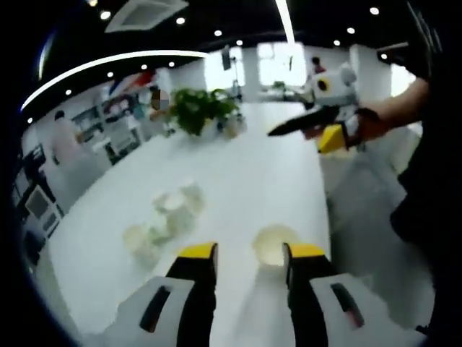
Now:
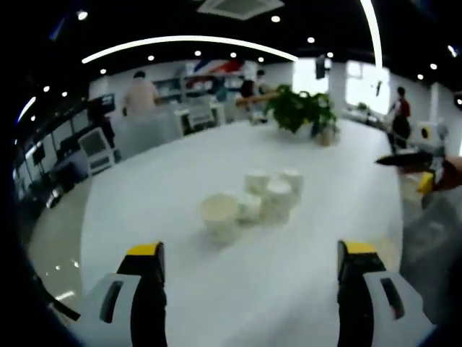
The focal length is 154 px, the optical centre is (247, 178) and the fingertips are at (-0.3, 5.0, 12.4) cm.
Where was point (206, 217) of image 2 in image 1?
[126, 248]
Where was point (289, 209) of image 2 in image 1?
[195, 216]
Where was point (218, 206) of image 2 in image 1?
[132, 236]
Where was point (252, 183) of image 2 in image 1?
[156, 204]
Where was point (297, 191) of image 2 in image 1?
[197, 197]
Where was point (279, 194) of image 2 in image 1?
[174, 210]
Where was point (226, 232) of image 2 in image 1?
[148, 254]
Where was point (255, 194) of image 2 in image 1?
[161, 214]
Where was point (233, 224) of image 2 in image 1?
[151, 246]
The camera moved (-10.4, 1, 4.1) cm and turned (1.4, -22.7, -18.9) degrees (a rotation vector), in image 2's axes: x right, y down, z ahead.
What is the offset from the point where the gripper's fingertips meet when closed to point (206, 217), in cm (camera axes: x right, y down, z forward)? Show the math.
Match in image 1: (126, 248)
Lens distortion: too large to triangulate
Estimated depth ≈ 24.5 cm
Right of the camera ≈ -6.9 cm
Down from the camera ≈ 6.5 cm
From the fingertips = (right, down, depth) − fingertips = (-6.9, 6.5, 24.5) − (-0.3, 5.0, 12.4) = (-6.6, 1.5, 12.1) cm
Is that point where the fingertips would close? no
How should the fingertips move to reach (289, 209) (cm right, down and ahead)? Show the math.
Match in image 1: (195, 216)
Lens distortion: too large to triangulate
Estimated depth ≈ 31.3 cm
Right of the camera ≈ 8.8 cm
Down from the camera ≈ 6.6 cm
From the fingertips = (right, down, depth) − fingertips = (8.8, 6.6, 31.3) − (-0.3, 5.0, 12.4) = (9.1, 1.6, 18.9) cm
Is that point where the fingertips would close? no
